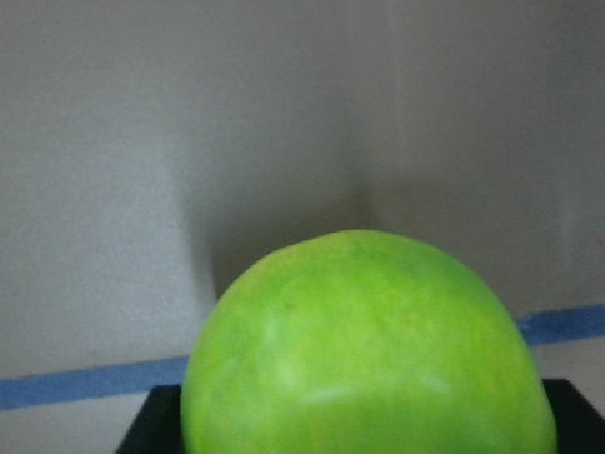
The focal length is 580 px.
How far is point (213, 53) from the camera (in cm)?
14.9
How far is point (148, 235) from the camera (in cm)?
16.0
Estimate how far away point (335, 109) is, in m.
0.150
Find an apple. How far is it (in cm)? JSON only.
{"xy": [356, 362], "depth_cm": 12.1}
